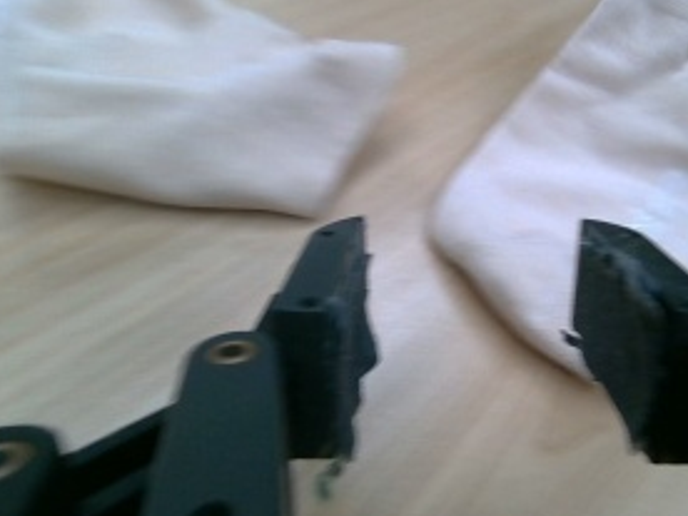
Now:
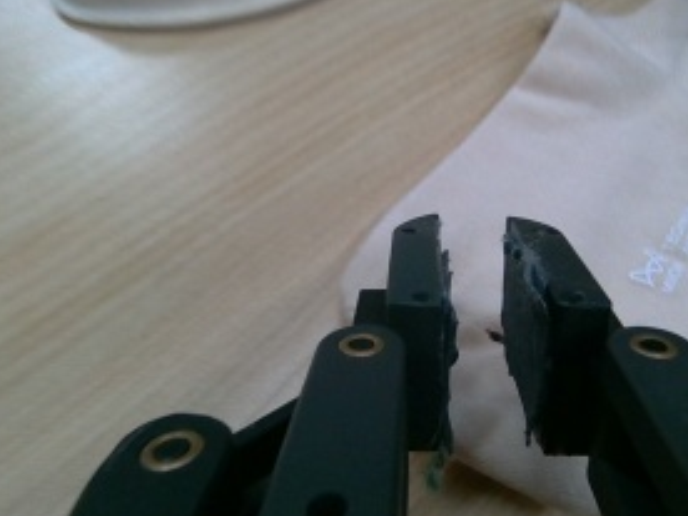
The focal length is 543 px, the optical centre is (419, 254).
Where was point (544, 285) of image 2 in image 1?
on the gripper
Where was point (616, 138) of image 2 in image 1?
out of view
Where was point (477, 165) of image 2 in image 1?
hidden
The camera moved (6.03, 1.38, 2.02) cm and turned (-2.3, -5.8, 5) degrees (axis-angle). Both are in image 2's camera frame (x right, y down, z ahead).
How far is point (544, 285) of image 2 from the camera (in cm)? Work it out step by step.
Same point in image 1: it moves with the camera, so can't triangulate
Estimated depth ~ 7.9 cm
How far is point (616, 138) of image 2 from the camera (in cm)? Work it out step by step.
Same point in image 1: out of view, so can't triangulate
Estimated depth ~ 16.2 cm
